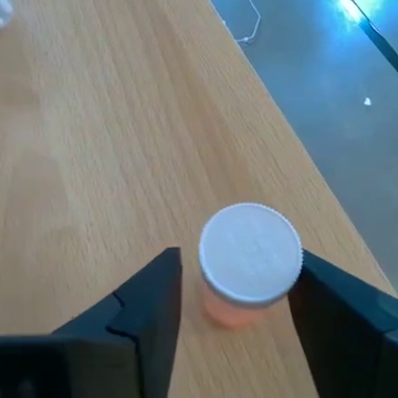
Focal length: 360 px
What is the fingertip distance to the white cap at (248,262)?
0.8 in
